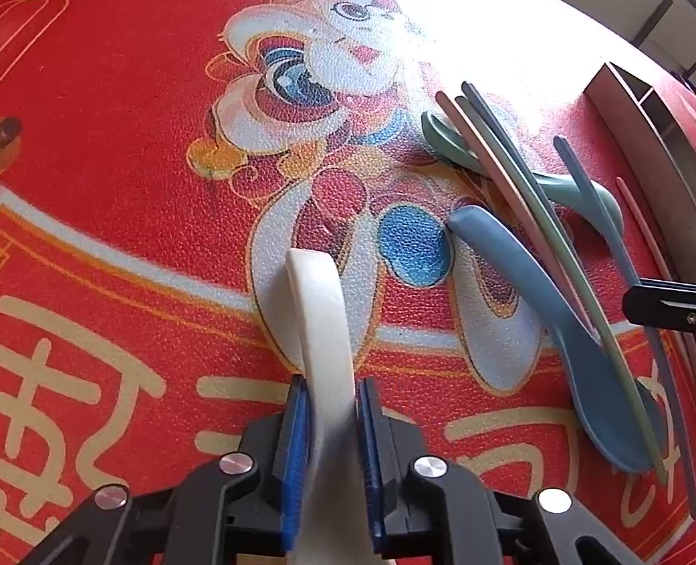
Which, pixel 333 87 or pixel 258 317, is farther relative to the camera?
pixel 333 87

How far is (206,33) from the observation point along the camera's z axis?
199 millimetres

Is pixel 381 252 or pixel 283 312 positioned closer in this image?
pixel 283 312

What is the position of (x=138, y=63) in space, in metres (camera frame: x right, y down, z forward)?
(-0.110, -0.117, 0.176)

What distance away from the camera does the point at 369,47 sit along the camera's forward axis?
0.750 feet

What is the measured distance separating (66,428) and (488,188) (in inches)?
8.22

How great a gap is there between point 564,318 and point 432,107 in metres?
0.135

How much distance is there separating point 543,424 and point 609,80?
297mm

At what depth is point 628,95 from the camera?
25.1 centimetres

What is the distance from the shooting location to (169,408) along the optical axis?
0.381ft

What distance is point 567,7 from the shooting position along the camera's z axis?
45.3 centimetres

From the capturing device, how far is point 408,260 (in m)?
0.164

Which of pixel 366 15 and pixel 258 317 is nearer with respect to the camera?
pixel 258 317

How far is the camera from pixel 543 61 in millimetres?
304

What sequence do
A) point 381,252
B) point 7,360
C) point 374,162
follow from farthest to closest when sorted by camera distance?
1. point 374,162
2. point 381,252
3. point 7,360

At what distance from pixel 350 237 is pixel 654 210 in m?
0.250

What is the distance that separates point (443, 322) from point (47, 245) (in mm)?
156

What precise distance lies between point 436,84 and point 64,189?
211 mm

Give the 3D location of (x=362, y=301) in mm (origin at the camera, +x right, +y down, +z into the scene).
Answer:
(5, 7, 151)

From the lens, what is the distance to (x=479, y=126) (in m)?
0.194

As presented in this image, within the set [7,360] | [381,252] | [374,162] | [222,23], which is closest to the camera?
[7,360]

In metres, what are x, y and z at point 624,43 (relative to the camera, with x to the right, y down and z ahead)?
(0.461, -0.390, 0.478)

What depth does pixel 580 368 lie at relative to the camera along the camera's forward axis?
0.151 meters
